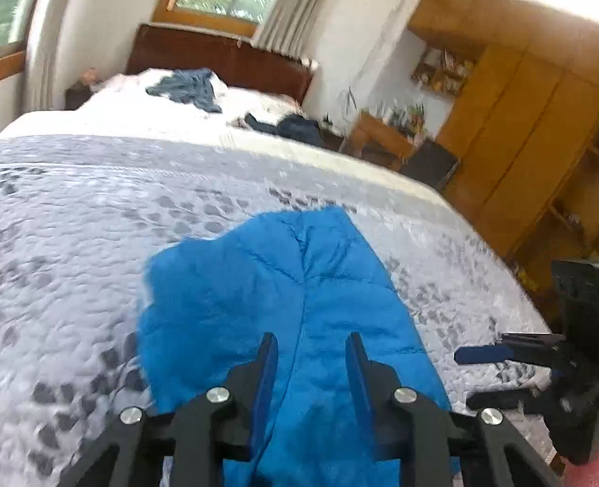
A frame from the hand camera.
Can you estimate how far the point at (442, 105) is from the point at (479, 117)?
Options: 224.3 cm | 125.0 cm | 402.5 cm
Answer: 125.0 cm
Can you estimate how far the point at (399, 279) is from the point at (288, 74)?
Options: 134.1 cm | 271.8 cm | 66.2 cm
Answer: 271.8 cm
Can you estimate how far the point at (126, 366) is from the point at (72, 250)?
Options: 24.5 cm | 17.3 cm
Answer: 17.3 cm
